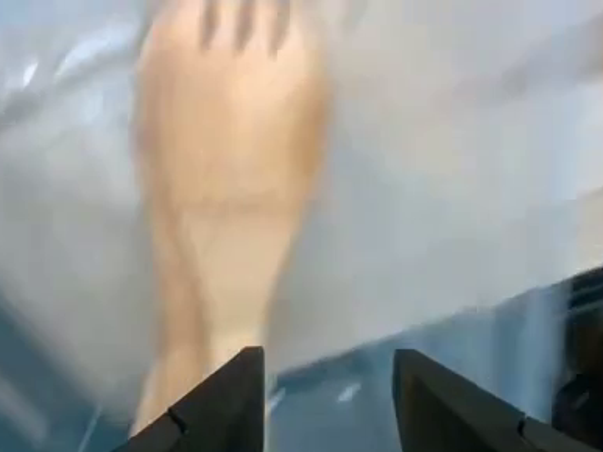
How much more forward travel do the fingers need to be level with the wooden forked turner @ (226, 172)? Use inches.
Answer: 4
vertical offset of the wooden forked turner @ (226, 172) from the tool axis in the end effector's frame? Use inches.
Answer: 1 up
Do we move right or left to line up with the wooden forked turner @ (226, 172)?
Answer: left
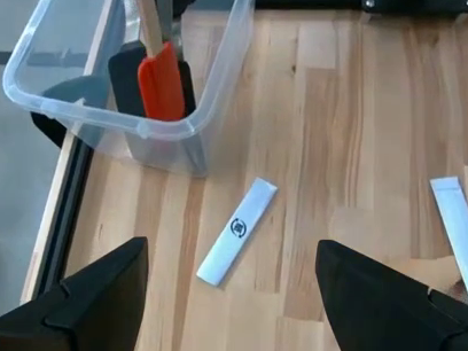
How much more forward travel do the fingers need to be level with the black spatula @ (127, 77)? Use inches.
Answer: 11
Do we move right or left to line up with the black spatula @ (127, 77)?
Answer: left
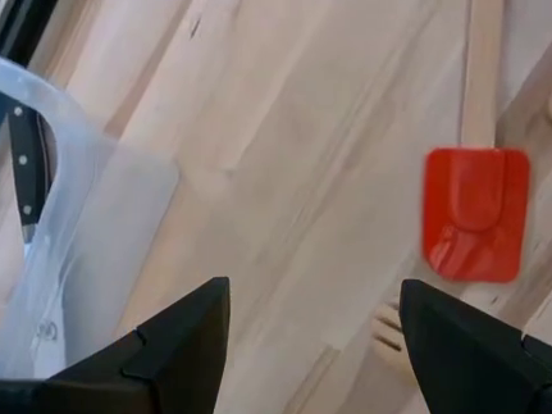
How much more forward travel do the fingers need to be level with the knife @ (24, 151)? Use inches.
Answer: 8
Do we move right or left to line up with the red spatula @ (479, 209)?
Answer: right
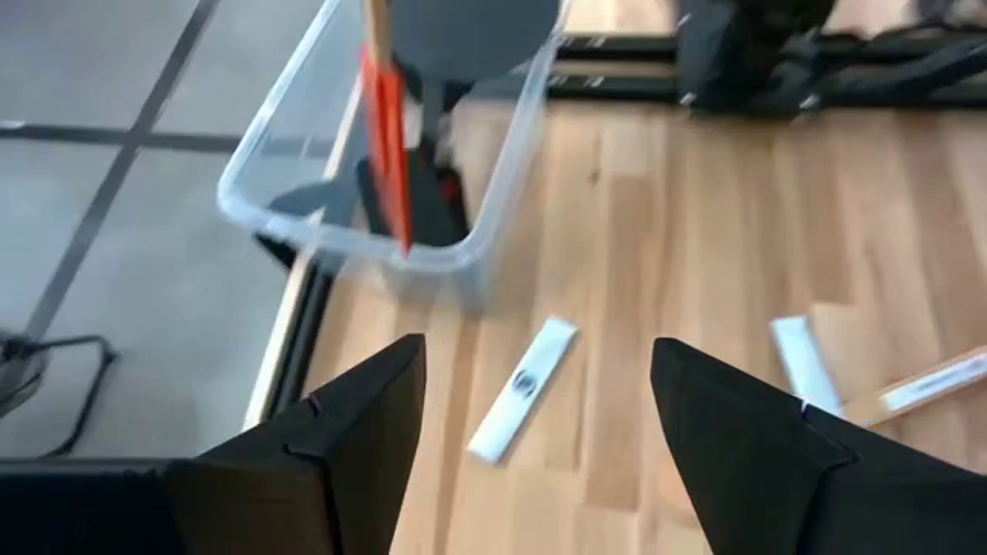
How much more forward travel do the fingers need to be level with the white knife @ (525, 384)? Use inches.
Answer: 10
